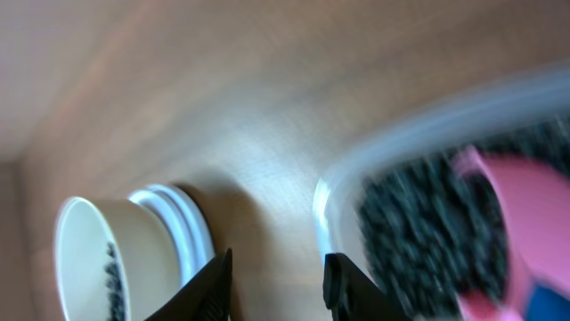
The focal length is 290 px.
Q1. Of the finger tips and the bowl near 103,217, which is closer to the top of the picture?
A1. the bowl near 103,217

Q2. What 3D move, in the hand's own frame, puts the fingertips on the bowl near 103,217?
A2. 16 cm to the left, then 8 cm down, then 13 cm forward

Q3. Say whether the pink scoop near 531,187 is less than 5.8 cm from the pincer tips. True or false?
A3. false

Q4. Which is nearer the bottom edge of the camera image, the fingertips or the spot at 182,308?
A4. the spot at 182,308

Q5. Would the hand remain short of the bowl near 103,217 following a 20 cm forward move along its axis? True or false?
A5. false

